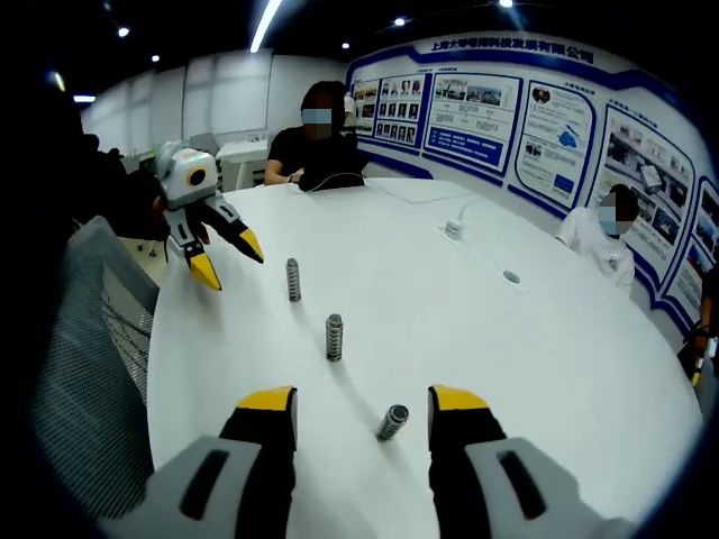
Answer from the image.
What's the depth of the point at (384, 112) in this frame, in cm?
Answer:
294.4 cm
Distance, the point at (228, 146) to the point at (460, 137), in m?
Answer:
2.632 m
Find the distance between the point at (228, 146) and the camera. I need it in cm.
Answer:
217.5 cm
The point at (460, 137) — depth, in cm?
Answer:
205.2 cm
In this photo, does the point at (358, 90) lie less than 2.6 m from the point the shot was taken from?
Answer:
No
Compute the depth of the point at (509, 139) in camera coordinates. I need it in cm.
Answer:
158.1 cm
